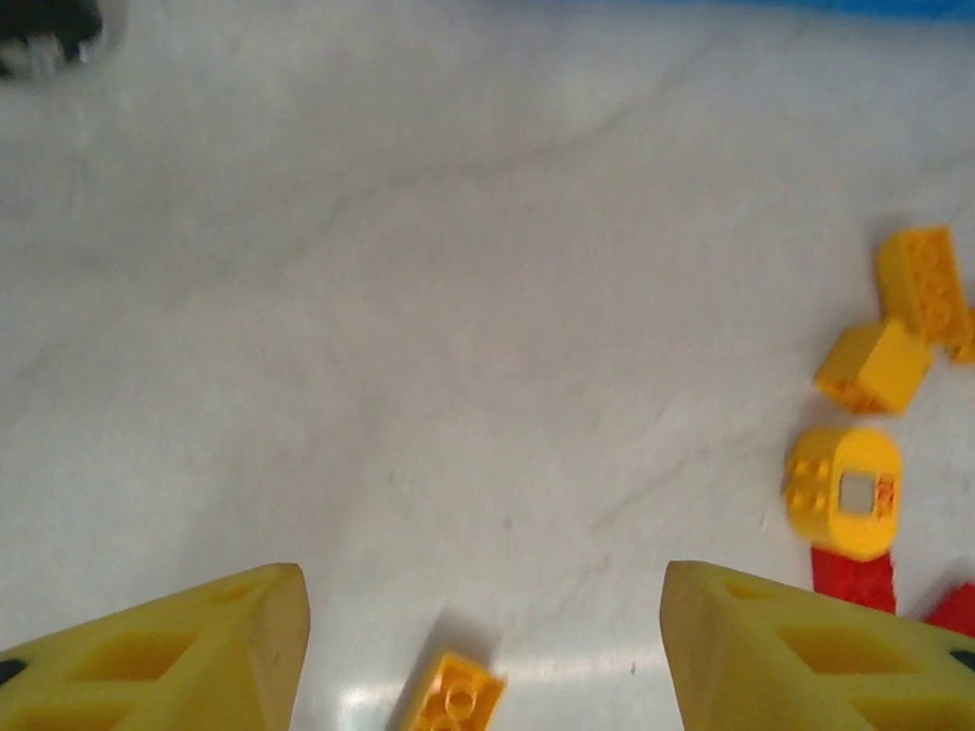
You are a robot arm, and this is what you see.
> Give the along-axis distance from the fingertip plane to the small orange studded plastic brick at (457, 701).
102 mm
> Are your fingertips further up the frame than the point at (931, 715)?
yes
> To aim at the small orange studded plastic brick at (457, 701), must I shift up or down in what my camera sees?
down
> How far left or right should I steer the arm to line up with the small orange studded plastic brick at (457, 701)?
left by 10 mm
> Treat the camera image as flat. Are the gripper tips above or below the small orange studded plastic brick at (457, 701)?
above
